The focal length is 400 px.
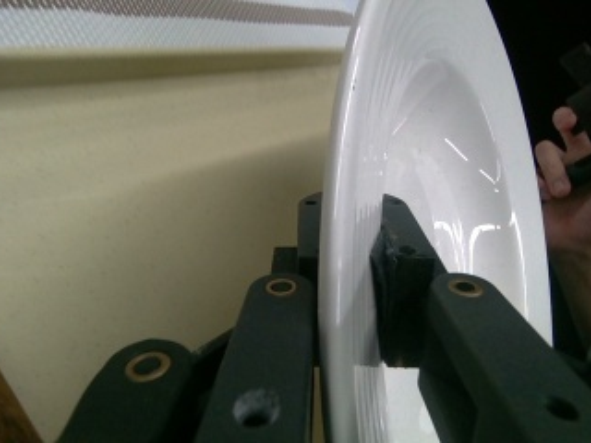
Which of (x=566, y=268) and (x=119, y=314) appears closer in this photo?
(x=119, y=314)

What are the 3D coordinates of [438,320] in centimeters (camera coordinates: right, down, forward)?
(2.5, 1.7, 6.8)

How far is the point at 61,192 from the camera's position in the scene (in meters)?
0.104

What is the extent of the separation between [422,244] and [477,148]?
122 millimetres

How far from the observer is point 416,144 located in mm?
170

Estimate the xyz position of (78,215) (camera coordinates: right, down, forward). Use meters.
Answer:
(-0.056, -0.002, 0.105)

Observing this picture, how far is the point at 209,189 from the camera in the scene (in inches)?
5.47

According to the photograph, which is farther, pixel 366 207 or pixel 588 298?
pixel 588 298

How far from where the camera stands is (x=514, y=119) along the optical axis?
0.189 meters

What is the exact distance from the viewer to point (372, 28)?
78 mm

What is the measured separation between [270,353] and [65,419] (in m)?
0.062

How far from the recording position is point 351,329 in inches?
2.84

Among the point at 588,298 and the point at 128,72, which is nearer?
the point at 128,72

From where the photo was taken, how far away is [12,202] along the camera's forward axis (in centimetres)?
9.6

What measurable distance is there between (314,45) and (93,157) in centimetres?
16.1

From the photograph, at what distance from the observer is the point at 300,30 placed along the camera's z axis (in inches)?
8.85

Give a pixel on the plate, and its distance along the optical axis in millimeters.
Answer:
(434,185), 179 millimeters

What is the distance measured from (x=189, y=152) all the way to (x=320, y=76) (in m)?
0.109
